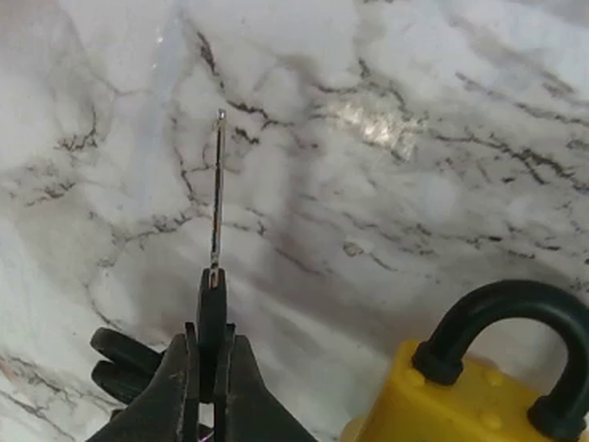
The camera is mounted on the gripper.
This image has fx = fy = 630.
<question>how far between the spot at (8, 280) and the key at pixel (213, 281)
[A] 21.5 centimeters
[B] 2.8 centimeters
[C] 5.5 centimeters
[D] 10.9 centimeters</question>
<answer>D</answer>
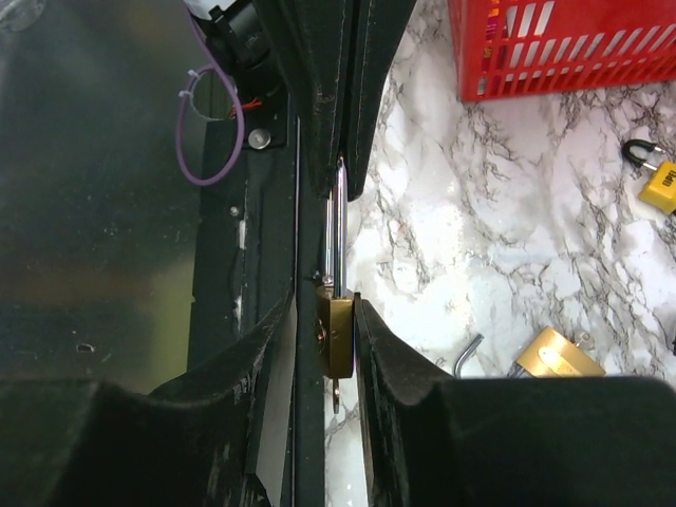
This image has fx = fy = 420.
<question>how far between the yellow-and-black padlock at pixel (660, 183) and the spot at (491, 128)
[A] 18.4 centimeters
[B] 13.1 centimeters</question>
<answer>A</answer>
